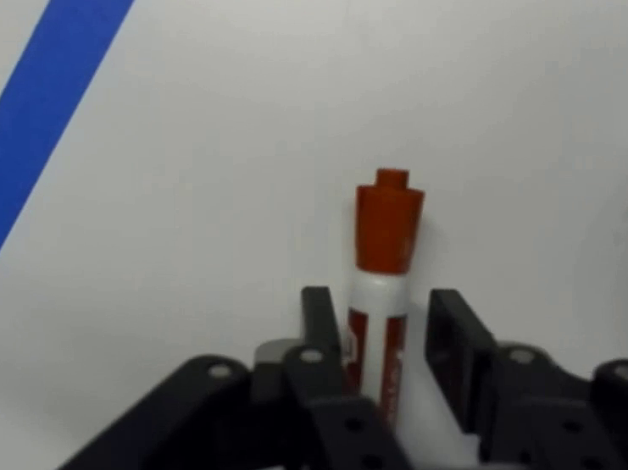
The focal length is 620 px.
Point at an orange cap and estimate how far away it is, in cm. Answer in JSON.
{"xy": [390, 203], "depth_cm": 16.0}
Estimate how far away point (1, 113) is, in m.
0.197
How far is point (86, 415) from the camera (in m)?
0.204
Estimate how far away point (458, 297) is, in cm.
15.8
